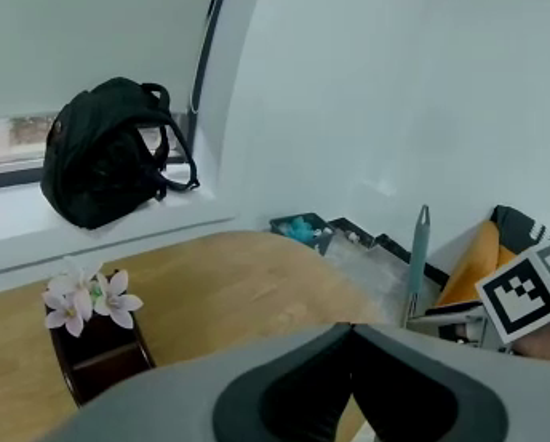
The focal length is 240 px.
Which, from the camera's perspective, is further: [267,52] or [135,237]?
[135,237]

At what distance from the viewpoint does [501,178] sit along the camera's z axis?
2.884 ft

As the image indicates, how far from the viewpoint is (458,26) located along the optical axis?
0.830 m

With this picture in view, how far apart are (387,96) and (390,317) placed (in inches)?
47.19

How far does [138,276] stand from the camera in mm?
460

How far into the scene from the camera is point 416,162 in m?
1.225

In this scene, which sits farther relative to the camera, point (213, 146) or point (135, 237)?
point (213, 146)

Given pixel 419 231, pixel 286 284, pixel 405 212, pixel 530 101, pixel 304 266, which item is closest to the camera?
pixel 419 231

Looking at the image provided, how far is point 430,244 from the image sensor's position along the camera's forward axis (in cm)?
126.4

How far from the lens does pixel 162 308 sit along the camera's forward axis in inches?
16.29

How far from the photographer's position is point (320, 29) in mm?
713

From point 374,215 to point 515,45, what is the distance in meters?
1.296

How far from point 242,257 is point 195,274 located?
0.367 feet

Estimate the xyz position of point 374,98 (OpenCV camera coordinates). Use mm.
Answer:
(500, -654, 1107)

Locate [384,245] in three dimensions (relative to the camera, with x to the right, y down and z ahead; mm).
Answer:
(730, 177, 1515)

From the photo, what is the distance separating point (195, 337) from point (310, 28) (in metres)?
0.929

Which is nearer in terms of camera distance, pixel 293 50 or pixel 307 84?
pixel 293 50

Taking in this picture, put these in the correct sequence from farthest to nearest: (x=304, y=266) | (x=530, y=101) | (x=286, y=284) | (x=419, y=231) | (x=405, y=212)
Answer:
(x=405, y=212) > (x=530, y=101) > (x=304, y=266) > (x=286, y=284) > (x=419, y=231)

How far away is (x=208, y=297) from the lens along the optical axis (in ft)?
1.488

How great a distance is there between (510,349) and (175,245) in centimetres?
60.5

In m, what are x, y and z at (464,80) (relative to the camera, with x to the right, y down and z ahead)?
(0.960, -0.760, 0.900)

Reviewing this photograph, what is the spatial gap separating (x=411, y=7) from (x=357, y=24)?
1.533 feet

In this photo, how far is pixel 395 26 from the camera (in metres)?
0.878
